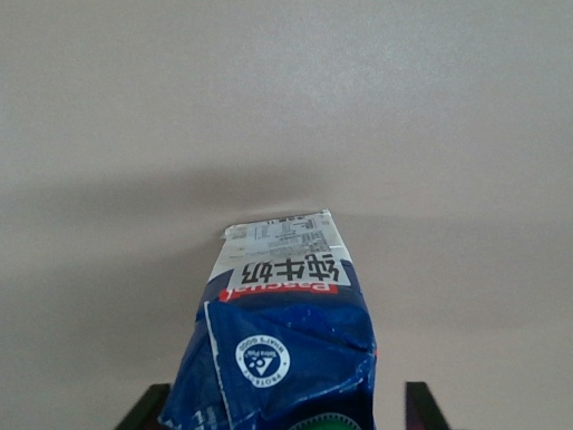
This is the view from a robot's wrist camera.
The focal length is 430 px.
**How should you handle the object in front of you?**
Grip it gently by its sides so that it isn't crushed, in case there is liquid inside.

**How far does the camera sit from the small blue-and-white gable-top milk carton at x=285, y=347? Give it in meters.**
0.141

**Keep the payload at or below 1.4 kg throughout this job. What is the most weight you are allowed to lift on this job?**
I am allowed to lift at most 1.4 kg.

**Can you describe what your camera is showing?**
A blue and white Pascual milk carton with Chinese writing is seen against a plain pale surface, with dark gripper tips on either side at the bottom edge.

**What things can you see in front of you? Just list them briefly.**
A milk carton, a pale plain surface, dark gripper tips

